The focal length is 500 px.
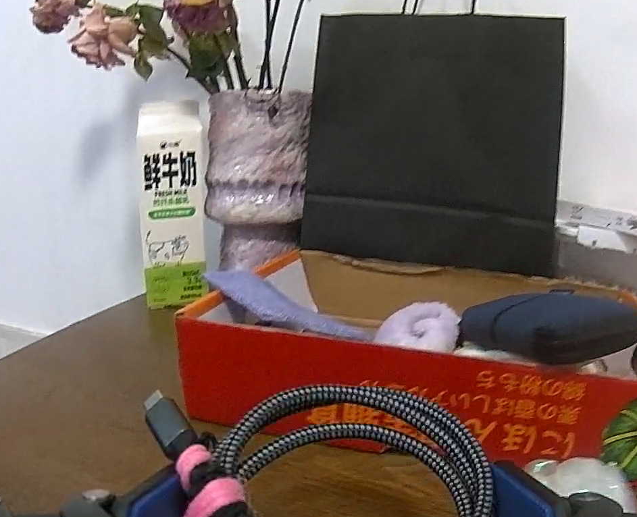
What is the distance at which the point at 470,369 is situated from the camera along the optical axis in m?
0.245

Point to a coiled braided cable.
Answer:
(361, 509)

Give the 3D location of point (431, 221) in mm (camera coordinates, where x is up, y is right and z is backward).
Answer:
(37, 108, -476)

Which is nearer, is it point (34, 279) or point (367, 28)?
point (367, 28)

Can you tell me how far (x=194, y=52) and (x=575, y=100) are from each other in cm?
43.1

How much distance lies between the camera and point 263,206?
528 mm

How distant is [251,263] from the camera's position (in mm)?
557

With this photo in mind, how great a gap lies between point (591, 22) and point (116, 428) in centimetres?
62.0

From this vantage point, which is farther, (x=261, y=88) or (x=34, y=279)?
(x=34, y=279)

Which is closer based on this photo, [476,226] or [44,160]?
[476,226]

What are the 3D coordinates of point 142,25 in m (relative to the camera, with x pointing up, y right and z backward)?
(0.288, -0.209, -0.534)

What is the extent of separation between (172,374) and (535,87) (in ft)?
1.319

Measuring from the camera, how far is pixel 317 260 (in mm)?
500

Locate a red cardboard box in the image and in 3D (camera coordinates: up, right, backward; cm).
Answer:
(503, 402), at (-7.4, 9.8, -24.3)

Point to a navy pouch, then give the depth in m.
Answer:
(550, 325), 0.227 m

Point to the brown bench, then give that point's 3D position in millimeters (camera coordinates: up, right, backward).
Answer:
(36,395), at (-96, -220, -334)

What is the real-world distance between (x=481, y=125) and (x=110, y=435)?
40.2 cm

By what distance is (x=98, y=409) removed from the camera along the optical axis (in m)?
0.318

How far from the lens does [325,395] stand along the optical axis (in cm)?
15.0

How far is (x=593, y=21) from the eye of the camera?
18.72 inches

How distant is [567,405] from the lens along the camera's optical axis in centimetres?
23.3
